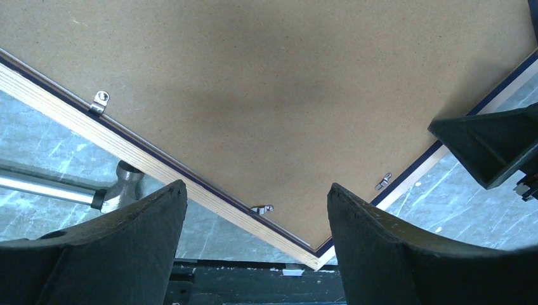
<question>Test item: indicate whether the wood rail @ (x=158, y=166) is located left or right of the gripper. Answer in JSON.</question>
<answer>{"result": "left"}</answer>
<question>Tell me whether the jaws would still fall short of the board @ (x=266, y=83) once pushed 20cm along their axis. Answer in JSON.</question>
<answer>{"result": false}</answer>
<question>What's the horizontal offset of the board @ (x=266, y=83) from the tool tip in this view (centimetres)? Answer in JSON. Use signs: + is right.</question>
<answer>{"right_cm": 0.4}</answer>
